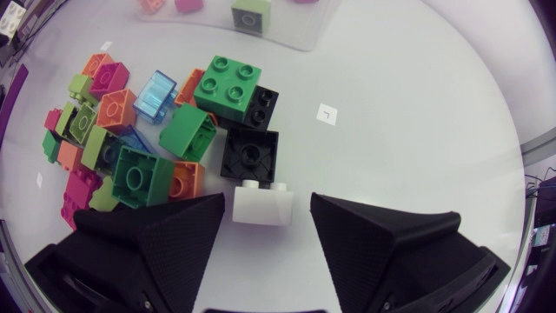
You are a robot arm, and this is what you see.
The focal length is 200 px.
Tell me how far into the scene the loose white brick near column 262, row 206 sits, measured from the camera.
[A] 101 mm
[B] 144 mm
A
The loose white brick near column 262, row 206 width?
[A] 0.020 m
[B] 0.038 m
A
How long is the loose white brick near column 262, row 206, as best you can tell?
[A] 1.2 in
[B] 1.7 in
A
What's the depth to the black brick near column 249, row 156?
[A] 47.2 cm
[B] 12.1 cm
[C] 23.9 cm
B
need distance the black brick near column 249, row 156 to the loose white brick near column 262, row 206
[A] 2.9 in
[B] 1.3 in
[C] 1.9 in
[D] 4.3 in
B
